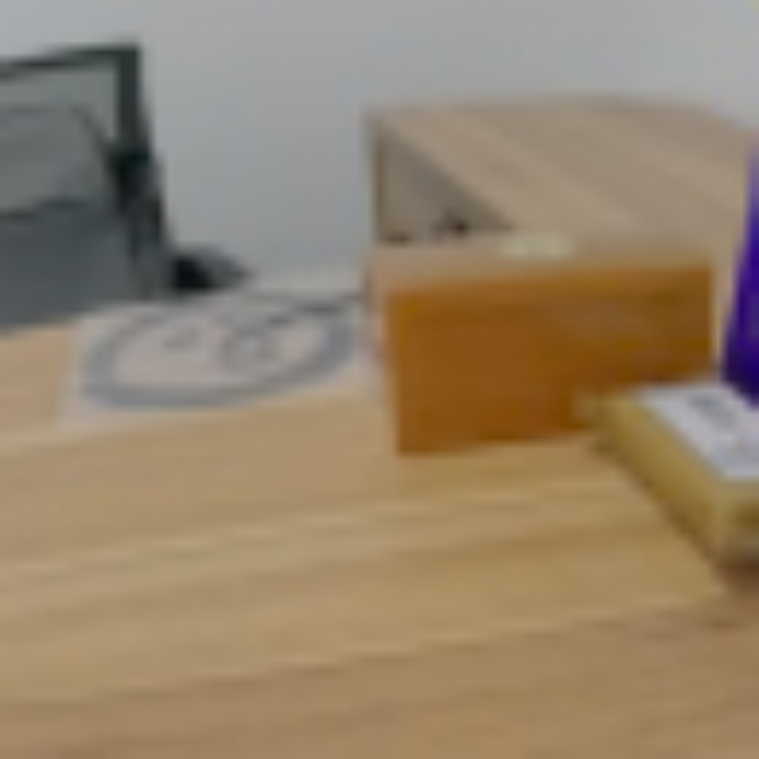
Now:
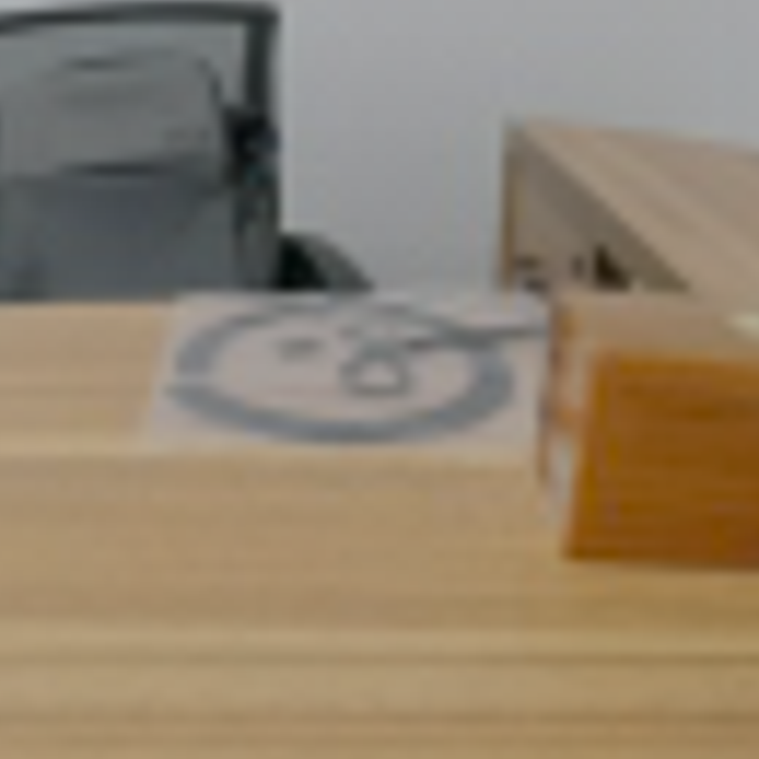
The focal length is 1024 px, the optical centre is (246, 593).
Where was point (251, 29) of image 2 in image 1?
[119, 68]
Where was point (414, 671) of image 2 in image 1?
[282, 547]
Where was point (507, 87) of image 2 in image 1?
[367, 83]
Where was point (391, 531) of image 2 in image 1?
[261, 458]
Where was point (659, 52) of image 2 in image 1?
[505, 21]
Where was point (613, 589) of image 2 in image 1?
[438, 470]
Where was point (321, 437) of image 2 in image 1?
[204, 403]
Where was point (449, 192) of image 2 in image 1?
[329, 186]
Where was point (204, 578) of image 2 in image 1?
[121, 513]
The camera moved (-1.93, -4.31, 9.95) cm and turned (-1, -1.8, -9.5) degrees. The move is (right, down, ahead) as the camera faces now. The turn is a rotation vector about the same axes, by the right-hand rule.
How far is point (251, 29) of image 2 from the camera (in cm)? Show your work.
Match in image 1: (119, 68)
Lens distortion: too large to triangulate
Depth: about 111.9 cm
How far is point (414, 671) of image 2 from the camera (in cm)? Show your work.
Match in image 1: (282, 547)
Lens distortion: small
Corrected for the turn = (282, 547) rotated by (1, 1.8, 9.5) degrees = (323, 538)
Parallax in y = 538 - 671 = -133 px
Pixels from centre = 538 - 593 = -55 px
Depth = (focal length * move down - pixels from centre * move ahead) / parallax = (1024 * (-4.31) - (-55) * 9.95) / (-133) = (-4413.44 - (-547.25)) / (-133) = -3866.19 / (-133) = 29.1 cm
